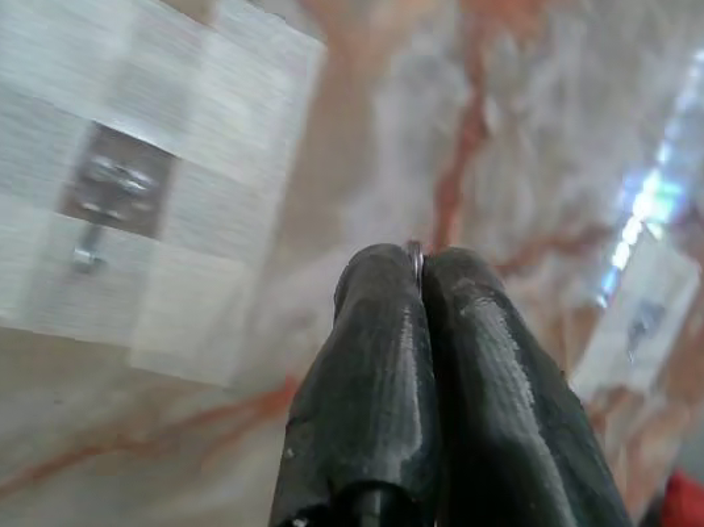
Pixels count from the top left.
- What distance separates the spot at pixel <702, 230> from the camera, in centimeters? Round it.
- ~29 centimeters
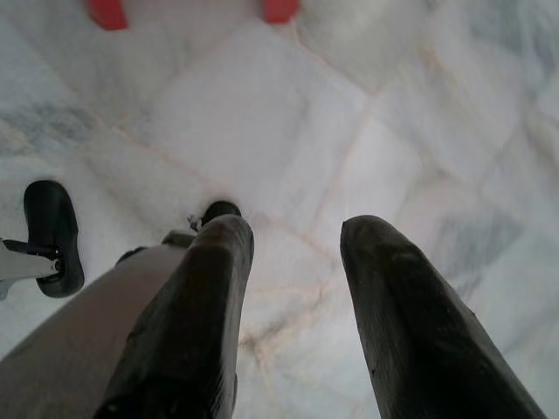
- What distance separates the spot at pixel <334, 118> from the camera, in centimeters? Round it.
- ~64 centimeters
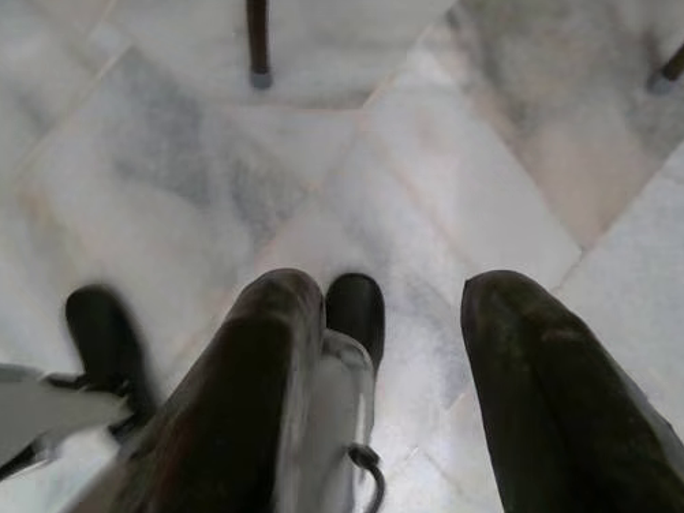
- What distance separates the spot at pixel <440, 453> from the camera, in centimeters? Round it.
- ~64 centimeters
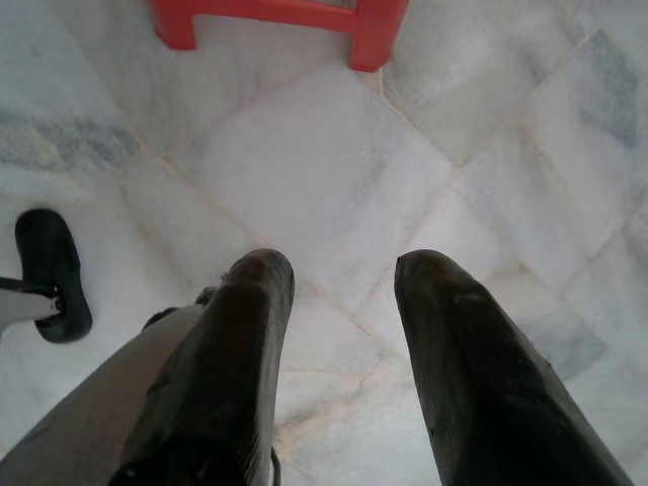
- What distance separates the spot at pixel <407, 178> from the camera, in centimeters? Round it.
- ~64 centimeters
